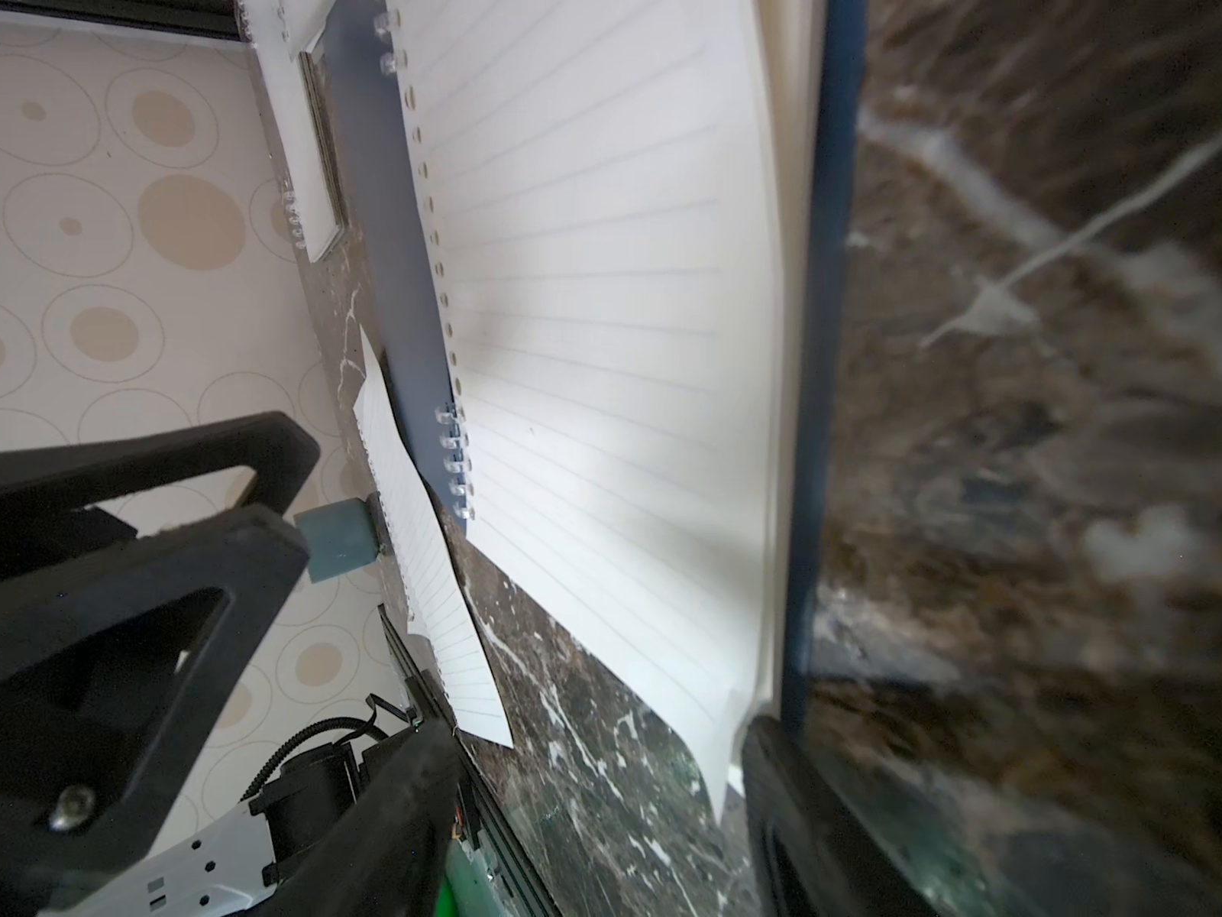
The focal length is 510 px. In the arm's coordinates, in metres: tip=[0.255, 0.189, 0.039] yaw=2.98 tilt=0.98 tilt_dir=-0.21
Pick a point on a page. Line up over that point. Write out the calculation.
Page: at (588, 116)
Spot straight below the gripper: (715, 676)
Error right in the picture ≈ -0.040 m
Error up in the picture ≈ 0.100 m
Picture right, in the arm's axes = (cos(yaw), sin(yaw)) = (cos(2.98), sin(2.98)) = (-0.987, 0.161)
Picture up, in the arm's axes = (-sin(yaw), cos(yaw)) = (-0.161, -0.987)
Move = error right × picture right + error up × picture up = -0.040 × (-0.987, 0.161) + 0.100 × (-0.161, -0.987) = (0.023, -0.105) m
New position = tip + move = (0.255, 0.189) + (0.023, -0.105) = (0.278, 0.084) m
Distance to move = √(0.023² + (-0.105)²) = 0.107 m
Lined up already (within 0.02 m)? 0.107 ≥ 0.02, so no
